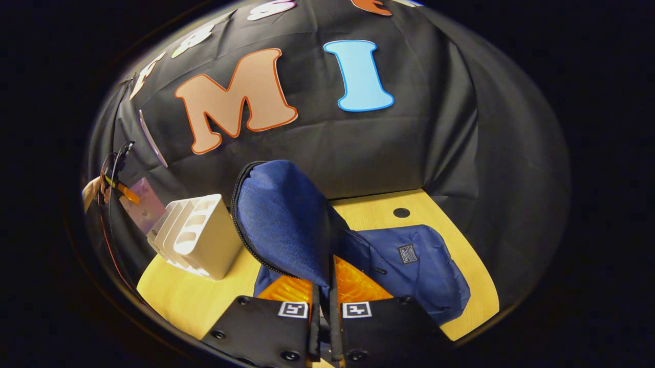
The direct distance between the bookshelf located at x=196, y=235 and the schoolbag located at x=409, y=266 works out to 18.9 inches.
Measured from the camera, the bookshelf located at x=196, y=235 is 11.2 inches away.
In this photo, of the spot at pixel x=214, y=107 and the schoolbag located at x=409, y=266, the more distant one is the spot at pixel x=214, y=107.
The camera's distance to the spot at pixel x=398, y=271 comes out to 10.2 inches.
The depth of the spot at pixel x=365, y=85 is 14.0 inches.
